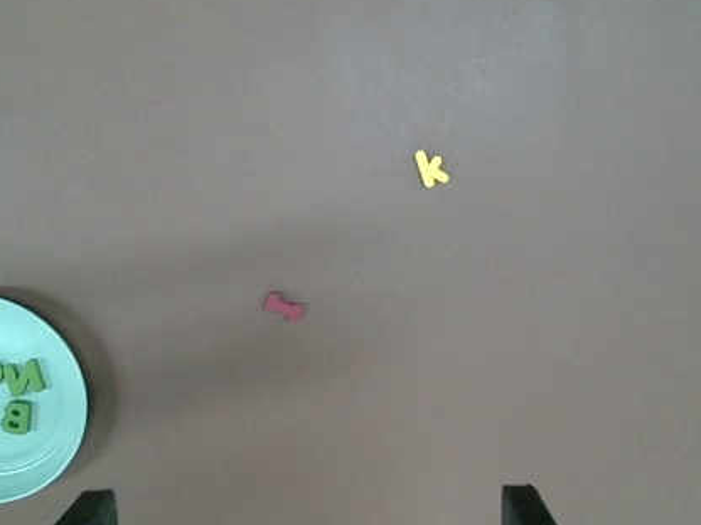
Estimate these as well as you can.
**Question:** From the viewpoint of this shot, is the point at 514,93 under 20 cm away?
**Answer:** No

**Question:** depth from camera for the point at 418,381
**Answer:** About 61.2 cm

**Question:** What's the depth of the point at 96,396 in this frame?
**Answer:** About 61.0 cm

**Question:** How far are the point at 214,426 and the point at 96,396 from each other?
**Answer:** About 11.3 cm

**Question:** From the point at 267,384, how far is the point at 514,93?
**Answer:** About 34.6 cm

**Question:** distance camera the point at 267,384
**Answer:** About 61.0 cm

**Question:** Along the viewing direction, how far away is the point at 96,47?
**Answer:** About 55.7 cm

